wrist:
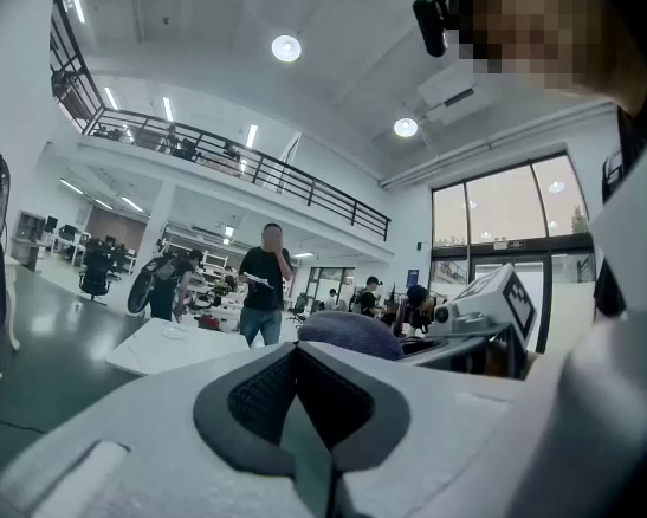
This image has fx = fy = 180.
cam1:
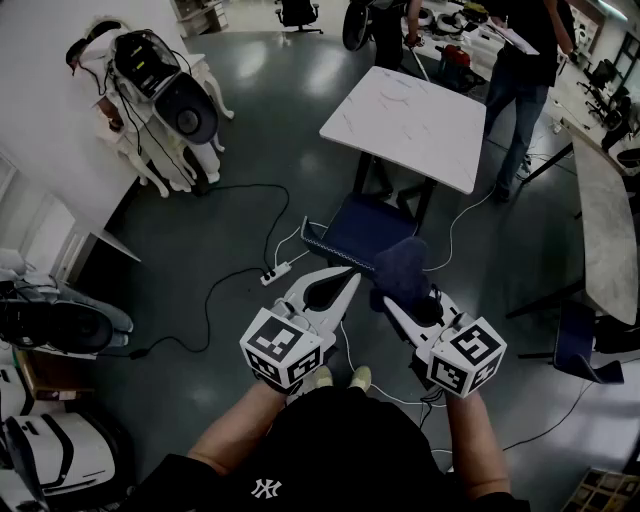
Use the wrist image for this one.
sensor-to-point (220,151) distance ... 3.12 m.
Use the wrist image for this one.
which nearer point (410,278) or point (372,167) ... Point (410,278).
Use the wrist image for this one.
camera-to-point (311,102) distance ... 3.78 m.
